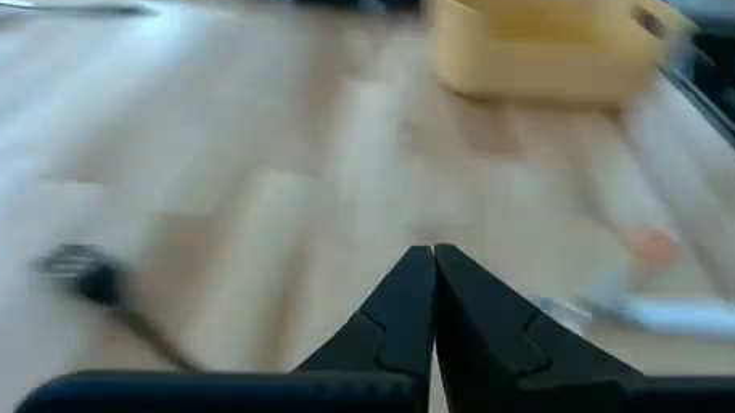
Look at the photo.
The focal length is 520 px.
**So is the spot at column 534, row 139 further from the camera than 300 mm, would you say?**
Yes

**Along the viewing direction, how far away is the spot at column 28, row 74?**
416 mm

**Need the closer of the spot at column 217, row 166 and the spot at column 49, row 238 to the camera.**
The spot at column 49, row 238

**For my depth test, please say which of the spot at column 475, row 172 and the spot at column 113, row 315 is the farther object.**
The spot at column 475, row 172

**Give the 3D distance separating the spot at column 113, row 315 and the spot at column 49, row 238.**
70 mm

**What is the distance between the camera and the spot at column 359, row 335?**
68 mm

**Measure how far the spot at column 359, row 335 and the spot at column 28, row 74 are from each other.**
456 mm

